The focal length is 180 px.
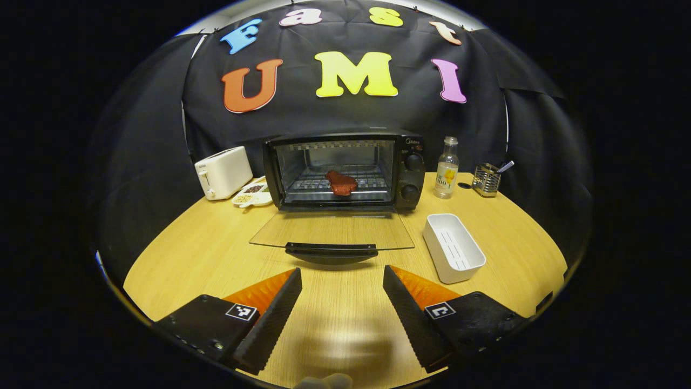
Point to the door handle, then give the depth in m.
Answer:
(331, 252), 0.226 m

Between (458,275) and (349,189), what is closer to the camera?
(458,275)

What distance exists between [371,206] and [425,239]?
0.138 meters

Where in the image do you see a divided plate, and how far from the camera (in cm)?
(251, 195), 46.4 cm

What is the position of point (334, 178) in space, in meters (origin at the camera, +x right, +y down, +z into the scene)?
(-0.019, -0.053, 0.396)

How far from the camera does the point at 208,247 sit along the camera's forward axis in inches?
10.80

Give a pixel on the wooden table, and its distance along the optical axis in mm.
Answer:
[205,243], 283 mm

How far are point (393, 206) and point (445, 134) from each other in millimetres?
538

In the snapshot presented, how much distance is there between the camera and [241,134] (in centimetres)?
59.1

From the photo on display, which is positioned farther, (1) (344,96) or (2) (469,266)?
(1) (344,96)

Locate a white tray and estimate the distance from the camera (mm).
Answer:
(453,248), 245 mm

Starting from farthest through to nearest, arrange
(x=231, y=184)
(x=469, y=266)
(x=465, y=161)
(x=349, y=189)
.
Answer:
1. (x=465, y=161)
2. (x=231, y=184)
3. (x=349, y=189)
4. (x=469, y=266)

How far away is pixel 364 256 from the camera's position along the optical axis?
22.0 centimetres

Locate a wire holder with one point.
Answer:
(486, 179)

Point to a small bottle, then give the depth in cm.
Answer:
(445,167), 36.7 cm

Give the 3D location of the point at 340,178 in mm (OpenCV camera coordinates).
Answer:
(-4, -53, 394)

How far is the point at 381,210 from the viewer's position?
1.185 ft

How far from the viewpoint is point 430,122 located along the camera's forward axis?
585 mm

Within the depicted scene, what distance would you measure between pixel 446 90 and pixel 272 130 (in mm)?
771

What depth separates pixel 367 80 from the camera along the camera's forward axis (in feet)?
1.696

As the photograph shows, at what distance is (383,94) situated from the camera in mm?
543

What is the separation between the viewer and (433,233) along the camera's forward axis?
0.795 feet

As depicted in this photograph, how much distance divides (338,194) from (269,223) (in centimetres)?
17.3
